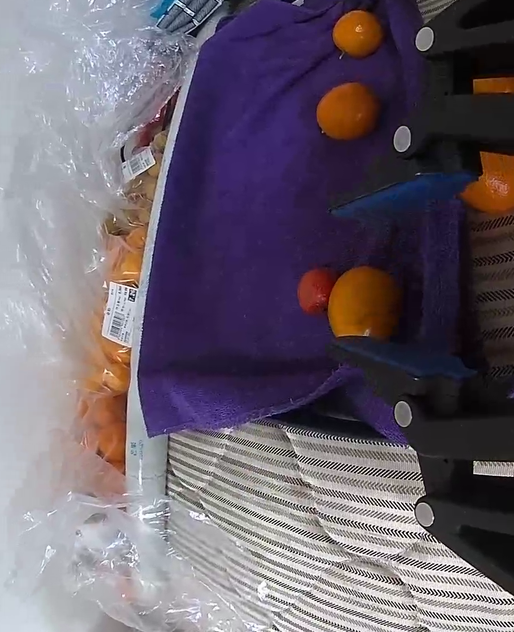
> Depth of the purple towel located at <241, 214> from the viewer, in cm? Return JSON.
{"result_cm": 24}
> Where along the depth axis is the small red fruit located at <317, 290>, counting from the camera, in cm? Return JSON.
{"result_cm": 16}
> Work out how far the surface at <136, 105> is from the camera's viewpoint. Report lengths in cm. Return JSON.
{"result_cm": 30}
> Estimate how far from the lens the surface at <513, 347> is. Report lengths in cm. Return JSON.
{"result_cm": 11}
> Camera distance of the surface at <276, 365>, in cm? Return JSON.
{"result_cm": 19}
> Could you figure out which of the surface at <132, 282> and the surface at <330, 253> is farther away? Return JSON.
{"result": "surface at <132, 282>"}
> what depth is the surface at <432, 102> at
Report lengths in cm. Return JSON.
{"result_cm": 6}
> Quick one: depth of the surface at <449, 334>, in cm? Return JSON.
{"result_cm": 11}
